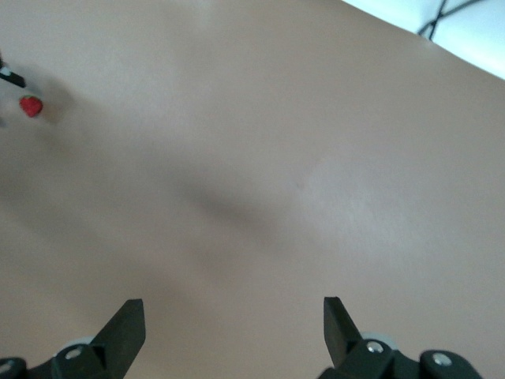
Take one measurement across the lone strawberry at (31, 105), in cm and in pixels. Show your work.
Actual size ≈ 4.2 cm
Edge pixels: (22, 97), (39, 113)
Size in pixels = √((39 - 22)² + (113 - 97)²) = 23 px
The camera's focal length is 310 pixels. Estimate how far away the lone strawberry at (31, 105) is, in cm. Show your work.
Distance = focal length · actual size / size in pixels = 310 · 4.2 / 23 = 56.6 cm
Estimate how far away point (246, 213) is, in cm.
48.5
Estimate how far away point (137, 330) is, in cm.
14.0
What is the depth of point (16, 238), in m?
0.54
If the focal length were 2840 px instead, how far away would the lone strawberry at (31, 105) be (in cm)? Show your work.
Distance = focal length · actual size / size in pixels = 2840 · 4.2 / 23 = 518.6 cm
